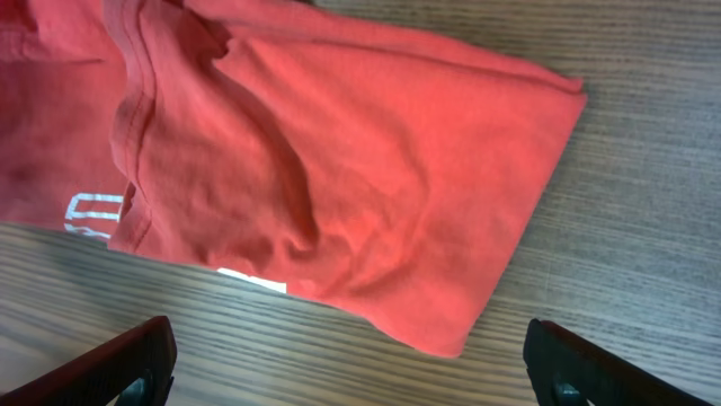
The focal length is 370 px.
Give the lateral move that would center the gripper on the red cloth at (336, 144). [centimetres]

1.1cm left

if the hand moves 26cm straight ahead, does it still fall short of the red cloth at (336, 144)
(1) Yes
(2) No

2

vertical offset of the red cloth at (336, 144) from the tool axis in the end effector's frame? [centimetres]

2.0cm up

